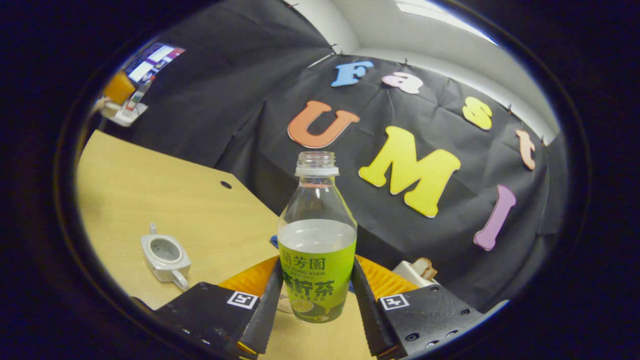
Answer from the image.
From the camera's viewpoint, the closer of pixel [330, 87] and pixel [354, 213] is pixel [354, 213].
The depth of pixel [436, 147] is 0.57 m.
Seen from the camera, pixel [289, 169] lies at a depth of 0.76 m.
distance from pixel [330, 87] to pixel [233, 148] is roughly 0.79 m
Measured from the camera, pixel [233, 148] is 0.96 m away.
